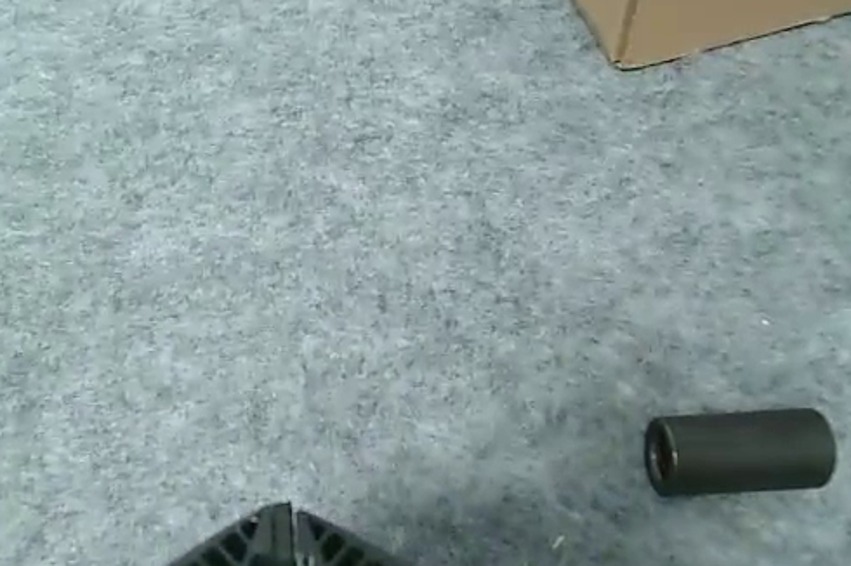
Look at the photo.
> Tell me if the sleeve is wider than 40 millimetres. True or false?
False
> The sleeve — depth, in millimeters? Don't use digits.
One hundred sixty-eight millimetres
